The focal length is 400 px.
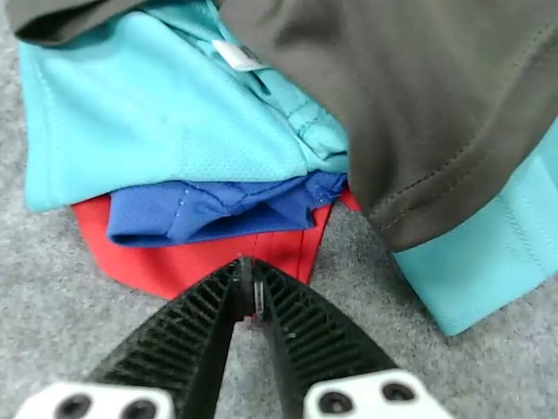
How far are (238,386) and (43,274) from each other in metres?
0.085

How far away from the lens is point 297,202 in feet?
0.480

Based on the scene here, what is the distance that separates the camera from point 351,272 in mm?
158

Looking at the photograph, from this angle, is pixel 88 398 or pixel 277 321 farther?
pixel 277 321

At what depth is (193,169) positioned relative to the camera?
13.2 cm

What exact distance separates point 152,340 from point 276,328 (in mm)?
29

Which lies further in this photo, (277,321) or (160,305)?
(160,305)

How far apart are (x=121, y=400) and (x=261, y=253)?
8.5 cm

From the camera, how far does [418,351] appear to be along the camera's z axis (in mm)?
151

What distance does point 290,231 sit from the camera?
15.5 cm

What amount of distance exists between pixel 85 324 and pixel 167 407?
0.303ft

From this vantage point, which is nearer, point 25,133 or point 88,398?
point 88,398

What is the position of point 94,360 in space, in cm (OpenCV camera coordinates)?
(-6.3, 5.6, 14.4)

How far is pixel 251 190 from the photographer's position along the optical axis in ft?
0.451

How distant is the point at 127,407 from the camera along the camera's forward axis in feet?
0.229

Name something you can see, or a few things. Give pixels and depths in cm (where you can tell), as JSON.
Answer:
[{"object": "blue shirt", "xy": [201, 214]}, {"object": "red shirt", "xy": [174, 266], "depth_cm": 14.8}]

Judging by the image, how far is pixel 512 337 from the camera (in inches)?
6.08

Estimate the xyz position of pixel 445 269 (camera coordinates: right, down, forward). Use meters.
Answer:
(0.061, 0.022, 0.136)
